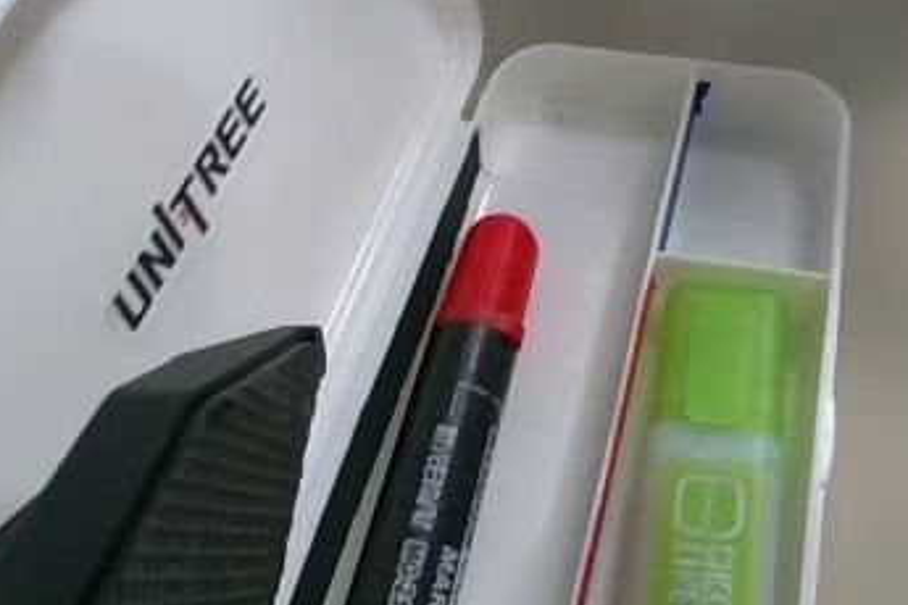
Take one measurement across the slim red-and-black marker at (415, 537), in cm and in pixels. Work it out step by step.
True span ≈ 1.6 cm
Endpoints: (373, 526), (467, 552)
Span in the image = √((467 − 373)² + (552 − 526)²) = 98 px
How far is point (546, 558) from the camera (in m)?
0.185
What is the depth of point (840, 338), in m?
0.210
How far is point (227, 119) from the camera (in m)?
0.175
